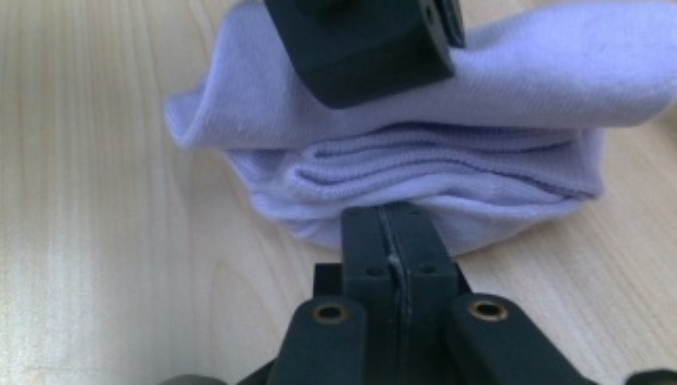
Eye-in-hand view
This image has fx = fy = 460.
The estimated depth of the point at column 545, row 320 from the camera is 102 mm.
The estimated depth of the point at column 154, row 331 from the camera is 111 mm.
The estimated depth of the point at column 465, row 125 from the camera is 89 mm.
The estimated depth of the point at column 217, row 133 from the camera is 92 mm.
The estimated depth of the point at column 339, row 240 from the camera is 109 mm.
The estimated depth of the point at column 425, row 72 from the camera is 73 mm.
